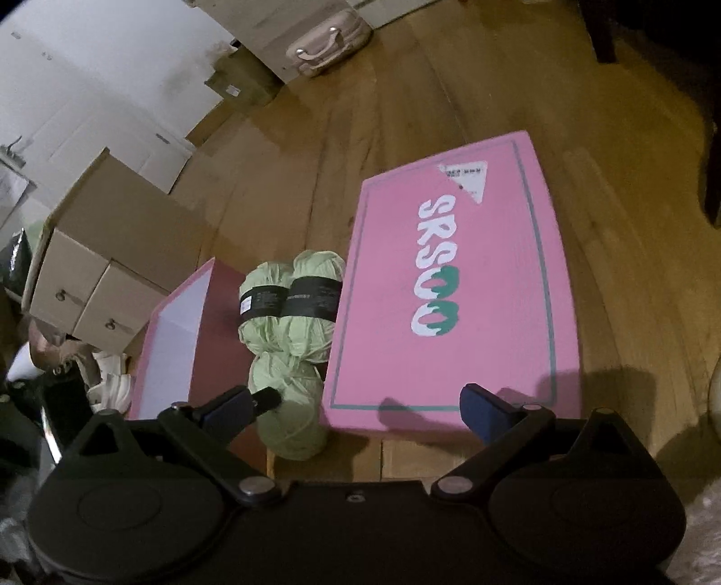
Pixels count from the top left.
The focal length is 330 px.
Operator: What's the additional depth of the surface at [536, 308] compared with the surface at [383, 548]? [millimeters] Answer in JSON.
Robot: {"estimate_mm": 153}
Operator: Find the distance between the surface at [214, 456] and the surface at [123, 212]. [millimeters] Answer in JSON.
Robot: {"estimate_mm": 728}
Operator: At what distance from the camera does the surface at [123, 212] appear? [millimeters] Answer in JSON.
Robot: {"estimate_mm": 565}
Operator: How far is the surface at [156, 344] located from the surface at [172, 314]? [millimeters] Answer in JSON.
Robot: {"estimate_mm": 55}
